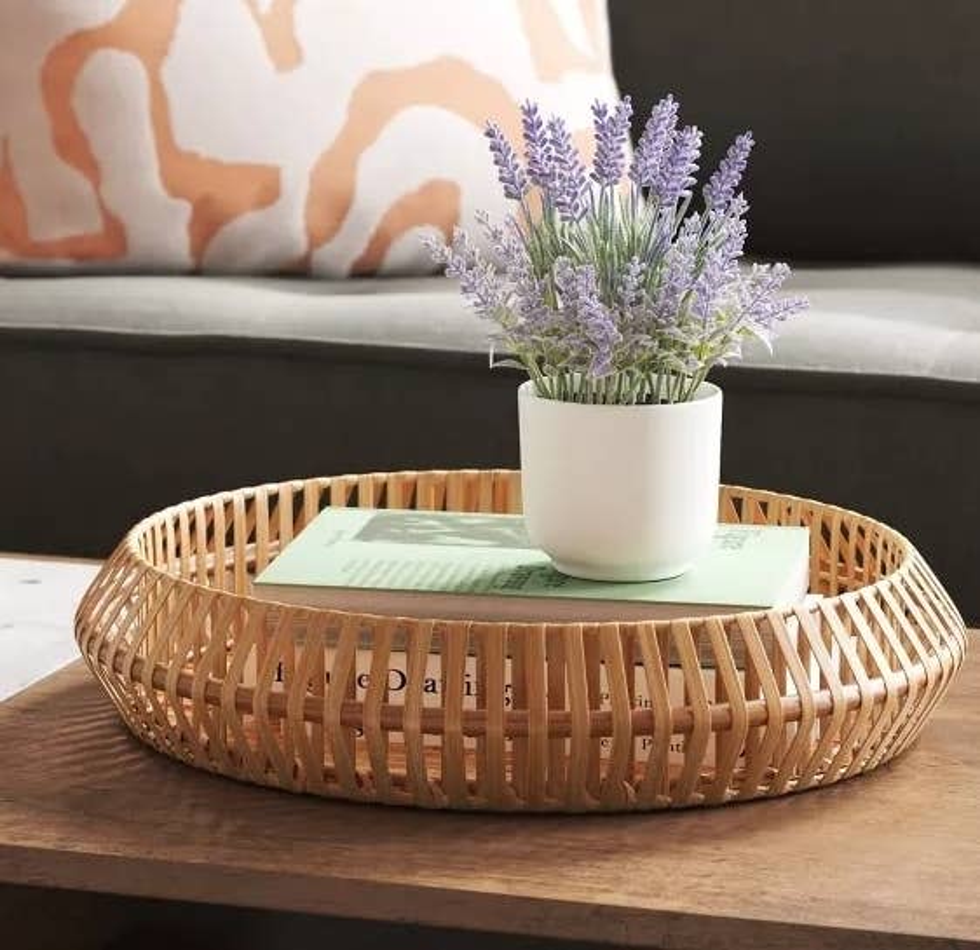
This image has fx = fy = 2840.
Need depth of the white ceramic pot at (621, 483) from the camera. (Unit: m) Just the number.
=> 1.39
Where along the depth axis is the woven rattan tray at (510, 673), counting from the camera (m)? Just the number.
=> 1.38
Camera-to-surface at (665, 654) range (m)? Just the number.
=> 1.31
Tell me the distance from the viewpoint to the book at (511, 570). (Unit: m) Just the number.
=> 1.42
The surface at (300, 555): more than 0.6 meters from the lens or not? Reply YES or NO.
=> YES
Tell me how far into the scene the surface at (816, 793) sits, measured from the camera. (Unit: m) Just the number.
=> 1.34
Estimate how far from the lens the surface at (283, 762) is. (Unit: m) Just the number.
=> 1.32
